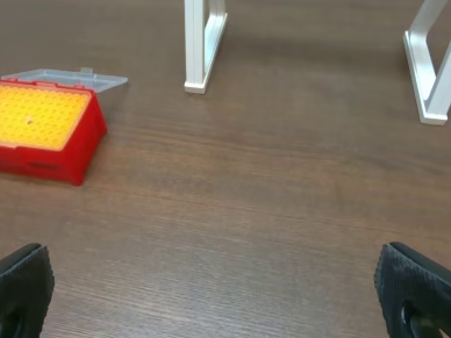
Say whether the arm needs to shift left or right to align with the tip box at pixel (30, 129).
The tip box at pixel (30, 129)? left.
By how much should the gripper move forward to bring its tips level with the tip box at pixel (30, 129)? Use meters.
About 0.254m along the axis.
Sideways move to line up with the stand at pixel (194, 15), please. Use meters.
Around 0.027m left.
After a 0.58m push forward along its pointing axis, is the end effector still shy of the stand at pixel (194, 15)? (Y/N)
N.
